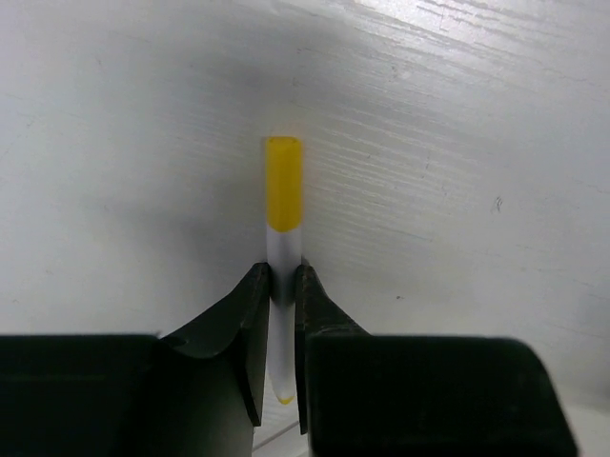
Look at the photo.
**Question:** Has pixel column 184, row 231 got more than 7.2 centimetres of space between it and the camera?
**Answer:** yes

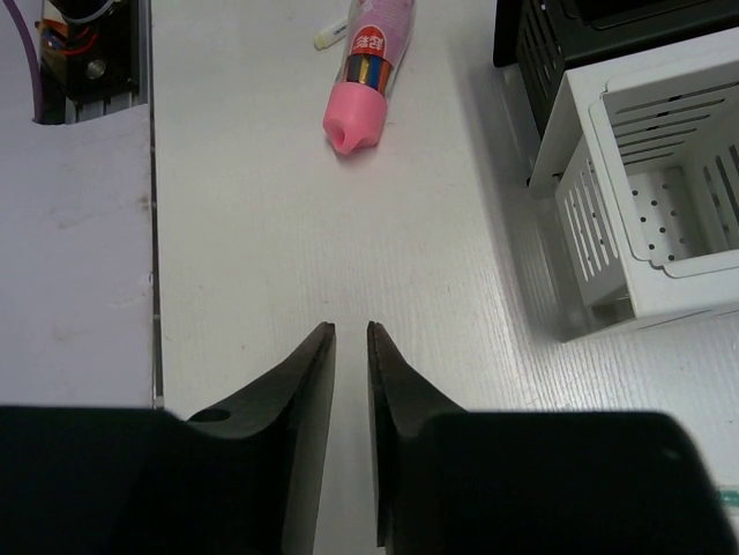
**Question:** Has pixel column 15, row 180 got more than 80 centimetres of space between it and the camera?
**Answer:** no

